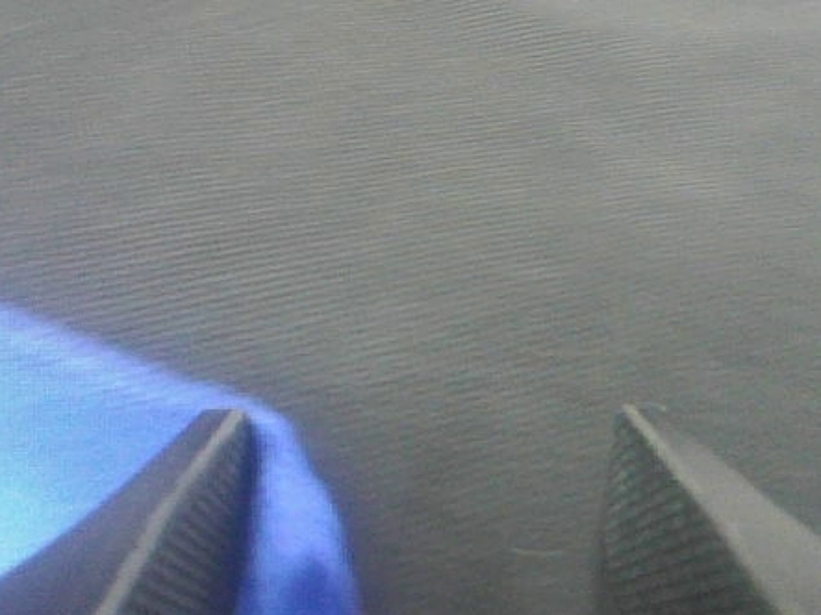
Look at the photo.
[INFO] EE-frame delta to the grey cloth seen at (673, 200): right 5.8 cm, up 0.4 cm and forward 9.7 cm
